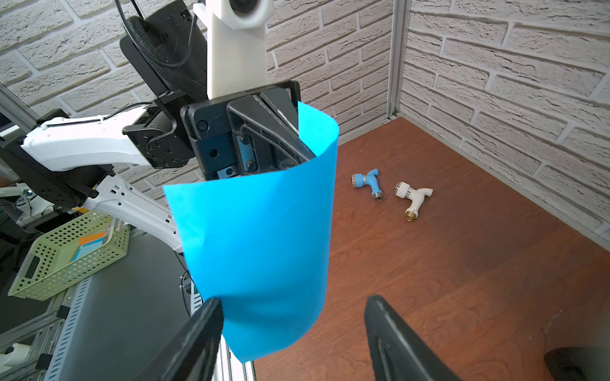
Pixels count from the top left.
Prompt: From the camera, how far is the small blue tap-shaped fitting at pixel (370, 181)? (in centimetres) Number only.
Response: 63.1

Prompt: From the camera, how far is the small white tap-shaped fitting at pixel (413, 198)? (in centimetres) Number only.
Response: 56.5

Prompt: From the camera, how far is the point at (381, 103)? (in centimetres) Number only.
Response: 85.2

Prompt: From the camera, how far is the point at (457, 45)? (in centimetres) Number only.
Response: 56.2

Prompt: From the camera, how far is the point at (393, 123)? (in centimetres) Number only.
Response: 79.6

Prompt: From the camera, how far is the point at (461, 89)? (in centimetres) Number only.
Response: 59.8

